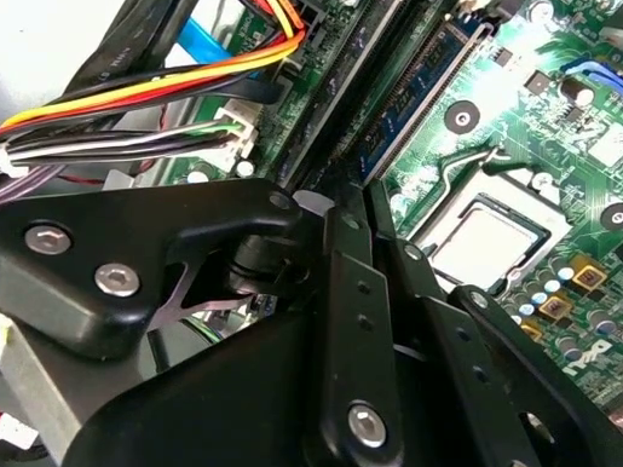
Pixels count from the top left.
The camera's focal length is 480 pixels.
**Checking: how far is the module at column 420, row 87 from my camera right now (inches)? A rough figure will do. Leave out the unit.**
6

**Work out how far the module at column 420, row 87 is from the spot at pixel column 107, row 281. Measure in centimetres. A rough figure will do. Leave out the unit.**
11

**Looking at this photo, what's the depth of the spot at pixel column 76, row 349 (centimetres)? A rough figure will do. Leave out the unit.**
7

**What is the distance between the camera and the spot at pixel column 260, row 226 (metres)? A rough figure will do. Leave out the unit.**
0.11

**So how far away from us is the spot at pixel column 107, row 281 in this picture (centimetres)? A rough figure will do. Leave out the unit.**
7

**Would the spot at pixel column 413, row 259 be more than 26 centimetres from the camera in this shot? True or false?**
false

